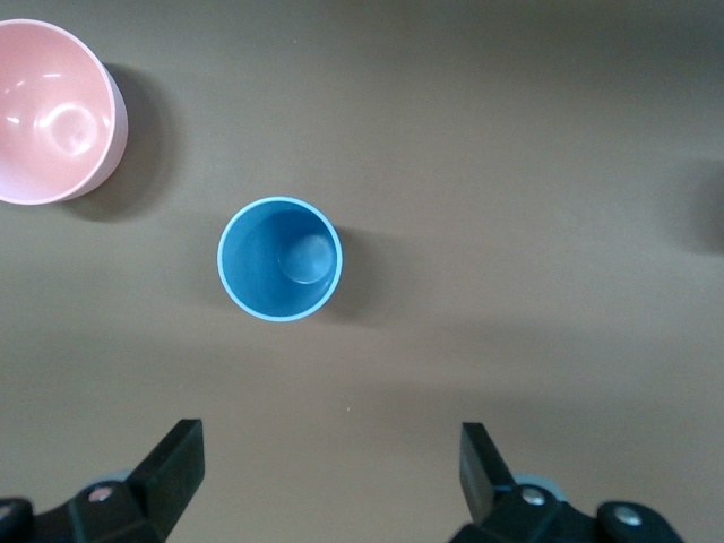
- What depth would a depth sensor at the camera report for the spot at pixel 391,83? Answer in centimeters. Roughly is fine.
- 37 cm.
- What's the spatial distance between the spot at pixel 391,83 and the spot at pixel 603,175? Answer in centimeters. Roughly is fine.
- 20 cm.
- Give an estimate of the distance between the spot at pixel 103,292 and the spot at pixel 135,422. Answer in centimeters. Roughly is fine.
- 12 cm.
- What's the distance from my viewpoint to the spot at pixel 103,292? Answer in centimeters. Roughly is fine.
- 39 cm.
- Quick one: depth of the spot at pixel 688,438? Answer in centimeters. Roughly is fine.
- 39 cm.
- What's the depth of the spot at pixel 603,175 in this frame? Answer in centimeters. Roughly is fine.
- 37 cm.
